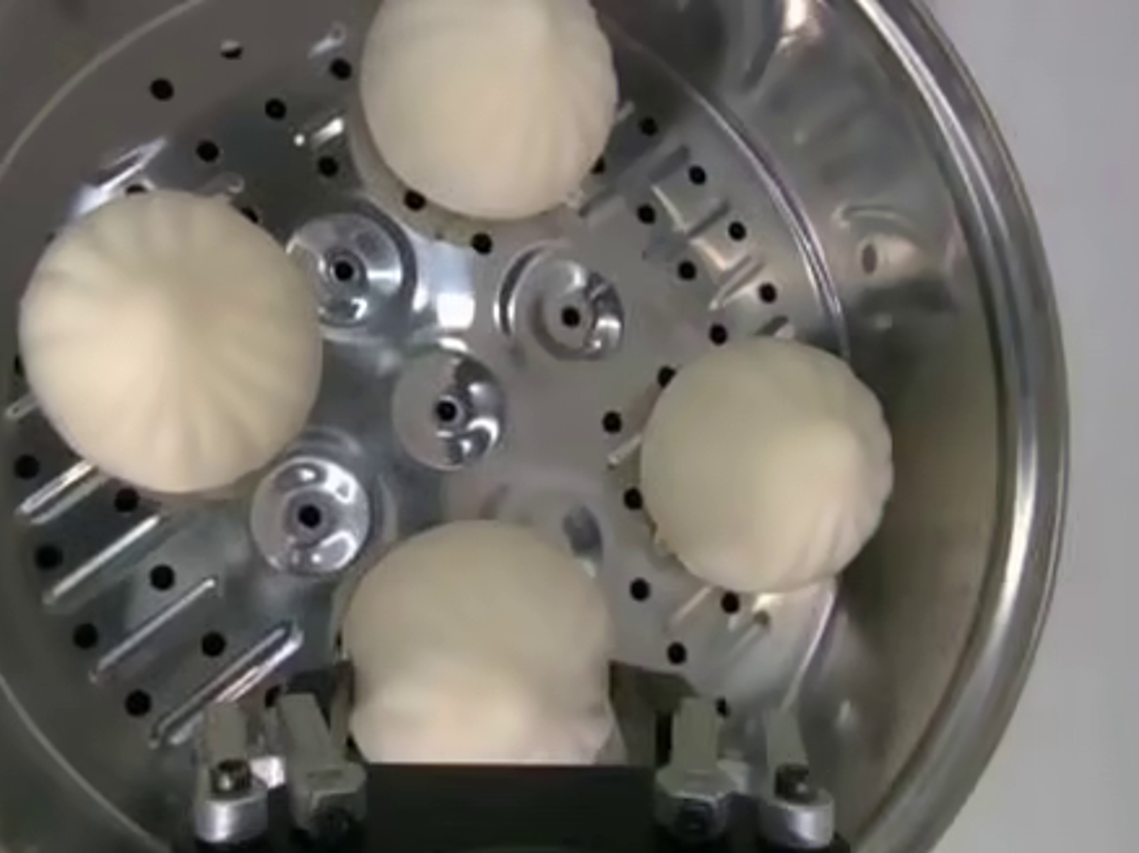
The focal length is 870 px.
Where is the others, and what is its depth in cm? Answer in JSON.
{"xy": [167, 339], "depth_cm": 19.8}
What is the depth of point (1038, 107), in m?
0.43
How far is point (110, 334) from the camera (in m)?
0.20
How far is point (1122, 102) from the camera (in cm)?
38.8
